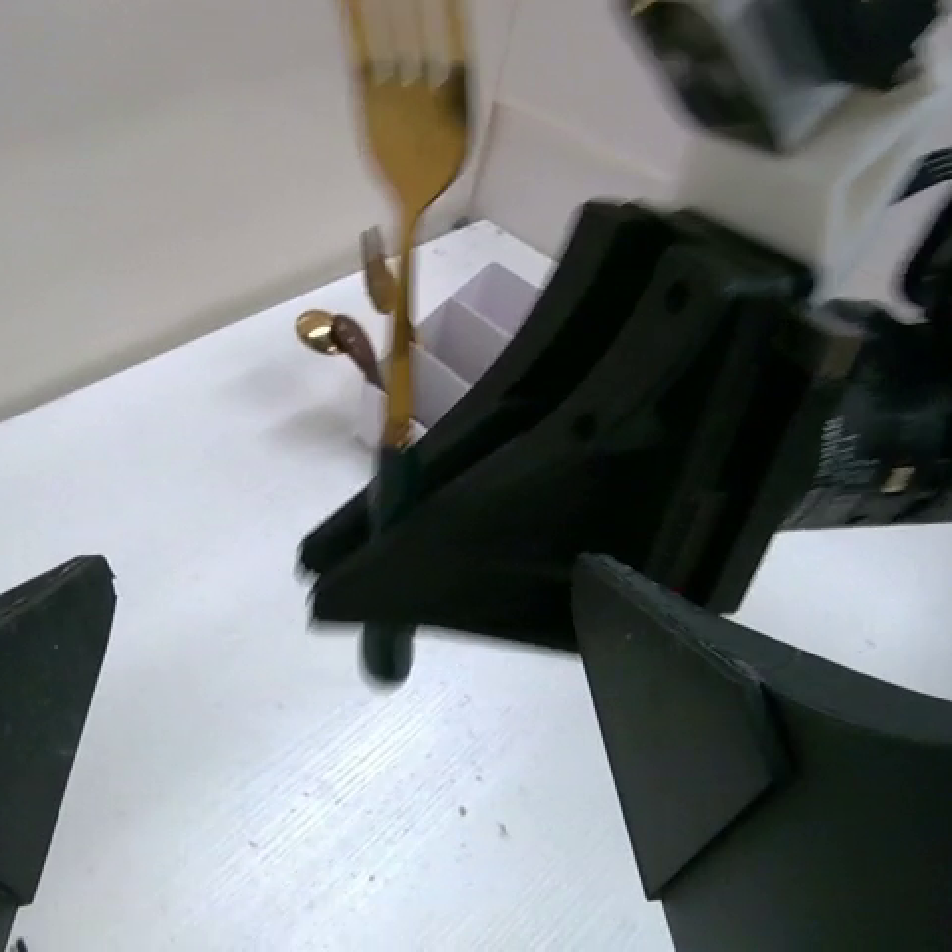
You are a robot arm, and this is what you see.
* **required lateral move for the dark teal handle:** right
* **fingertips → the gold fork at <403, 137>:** 91 mm
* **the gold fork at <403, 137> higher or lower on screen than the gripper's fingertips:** higher
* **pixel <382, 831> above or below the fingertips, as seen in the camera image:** below
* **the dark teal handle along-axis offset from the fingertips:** 20 mm
